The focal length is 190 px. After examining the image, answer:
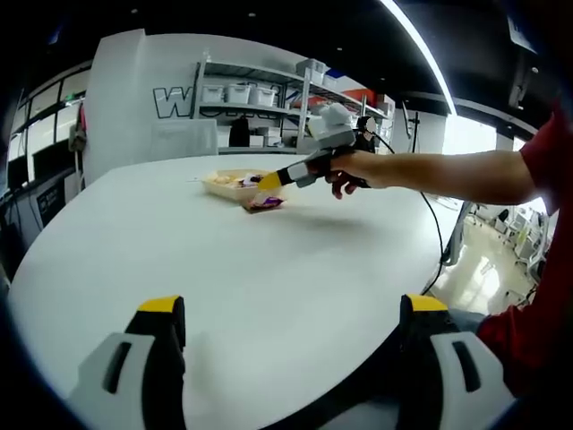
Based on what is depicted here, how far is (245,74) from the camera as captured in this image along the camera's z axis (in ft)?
6.730

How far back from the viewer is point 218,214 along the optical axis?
12.79 inches

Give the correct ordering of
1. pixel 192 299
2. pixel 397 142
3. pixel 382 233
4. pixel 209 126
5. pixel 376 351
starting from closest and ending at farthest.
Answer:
pixel 376 351, pixel 192 299, pixel 382 233, pixel 209 126, pixel 397 142

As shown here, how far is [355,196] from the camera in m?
0.516

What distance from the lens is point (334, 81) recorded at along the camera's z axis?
8.455 feet

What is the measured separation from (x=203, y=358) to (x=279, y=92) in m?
3.242

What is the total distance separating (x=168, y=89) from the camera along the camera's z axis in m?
1.685

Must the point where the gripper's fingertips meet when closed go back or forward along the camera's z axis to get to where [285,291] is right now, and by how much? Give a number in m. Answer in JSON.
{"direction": "forward", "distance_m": 0.056}

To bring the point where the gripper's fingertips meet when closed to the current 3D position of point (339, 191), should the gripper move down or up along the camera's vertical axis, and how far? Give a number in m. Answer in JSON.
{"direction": "up", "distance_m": 0.095}

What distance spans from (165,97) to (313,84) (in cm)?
214.1

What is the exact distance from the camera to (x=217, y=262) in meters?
0.206

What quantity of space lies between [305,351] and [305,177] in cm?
24.6

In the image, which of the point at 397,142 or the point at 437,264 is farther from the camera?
the point at 397,142

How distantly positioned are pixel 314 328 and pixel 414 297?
88 mm

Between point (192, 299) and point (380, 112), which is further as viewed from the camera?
point (380, 112)

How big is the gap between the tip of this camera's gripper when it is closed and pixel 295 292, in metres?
0.063

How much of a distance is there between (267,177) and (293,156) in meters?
1.013

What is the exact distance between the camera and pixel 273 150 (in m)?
2.377

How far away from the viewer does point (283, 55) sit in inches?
90.33

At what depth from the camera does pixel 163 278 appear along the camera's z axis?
165 millimetres

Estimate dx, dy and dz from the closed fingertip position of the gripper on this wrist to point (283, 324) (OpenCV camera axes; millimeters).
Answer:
(-3, 42, 18)

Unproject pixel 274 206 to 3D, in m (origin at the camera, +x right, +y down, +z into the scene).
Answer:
(-0.031, -0.019, 0.378)

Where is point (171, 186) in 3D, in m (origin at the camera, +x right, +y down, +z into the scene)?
(-0.335, -0.082, 0.454)

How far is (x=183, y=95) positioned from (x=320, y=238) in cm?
272.1

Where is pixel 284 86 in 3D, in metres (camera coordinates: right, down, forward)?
(-0.091, -2.074, 2.521)

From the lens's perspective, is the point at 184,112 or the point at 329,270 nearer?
the point at 329,270

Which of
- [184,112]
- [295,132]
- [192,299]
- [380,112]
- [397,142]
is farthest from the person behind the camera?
[397,142]
